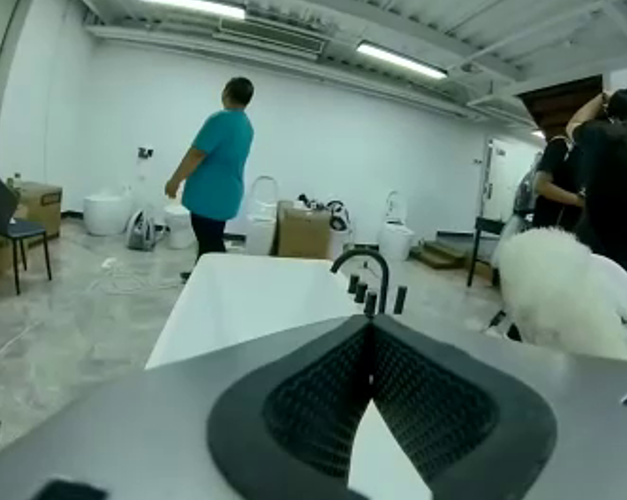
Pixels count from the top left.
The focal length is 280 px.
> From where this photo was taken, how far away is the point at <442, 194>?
4.5 m
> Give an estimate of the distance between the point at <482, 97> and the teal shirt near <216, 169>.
3.9 m
